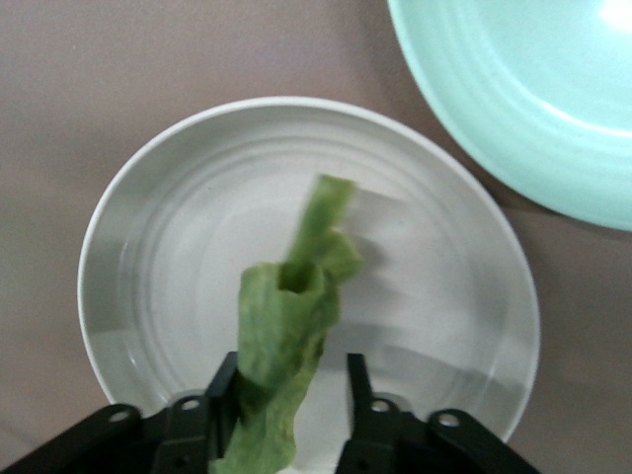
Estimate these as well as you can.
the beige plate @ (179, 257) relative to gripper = left by 2.1 inches; up by 2.1 inches; forward by 0.6 inches
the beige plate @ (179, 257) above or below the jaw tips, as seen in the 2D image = above
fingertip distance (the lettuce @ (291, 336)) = 1.7 inches
